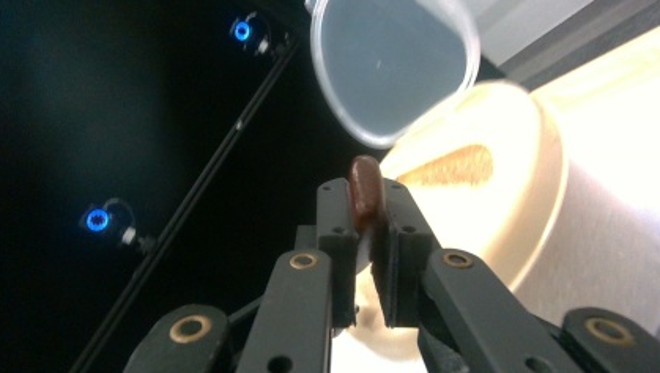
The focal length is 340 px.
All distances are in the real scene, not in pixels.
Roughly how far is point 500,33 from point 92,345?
6.992 ft

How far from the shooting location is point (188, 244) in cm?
113.2

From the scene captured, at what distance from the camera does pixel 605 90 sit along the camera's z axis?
36.2cm

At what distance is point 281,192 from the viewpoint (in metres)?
1.30

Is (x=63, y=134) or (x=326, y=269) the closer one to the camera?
(x=326, y=269)

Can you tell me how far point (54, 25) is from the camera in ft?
3.44

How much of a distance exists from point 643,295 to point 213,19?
146.1 cm

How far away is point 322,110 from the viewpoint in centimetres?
144.1

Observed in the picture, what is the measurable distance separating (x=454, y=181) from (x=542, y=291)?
0.11 metres

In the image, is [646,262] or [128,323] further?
[128,323]

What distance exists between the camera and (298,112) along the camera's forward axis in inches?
54.94

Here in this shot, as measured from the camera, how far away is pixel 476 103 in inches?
8.85

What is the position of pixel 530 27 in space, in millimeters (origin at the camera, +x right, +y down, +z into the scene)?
(993, -790, 1692)

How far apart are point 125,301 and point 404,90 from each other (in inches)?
43.39

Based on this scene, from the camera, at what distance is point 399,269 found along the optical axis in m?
0.08

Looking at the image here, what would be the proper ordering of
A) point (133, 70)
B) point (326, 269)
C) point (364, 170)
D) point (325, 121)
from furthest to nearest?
point (325, 121) > point (133, 70) > point (364, 170) > point (326, 269)

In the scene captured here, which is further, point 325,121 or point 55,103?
point 325,121

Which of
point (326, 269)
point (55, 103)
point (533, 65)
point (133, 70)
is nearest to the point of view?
point (326, 269)

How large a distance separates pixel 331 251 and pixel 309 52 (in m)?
1.49

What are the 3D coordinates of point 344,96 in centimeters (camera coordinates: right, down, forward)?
(1.3, -8.4, 32.2)

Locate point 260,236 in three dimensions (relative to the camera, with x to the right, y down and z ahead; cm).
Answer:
(-25.1, 18.3, 124.3)

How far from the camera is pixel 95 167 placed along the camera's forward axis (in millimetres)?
1047

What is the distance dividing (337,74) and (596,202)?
21.6cm
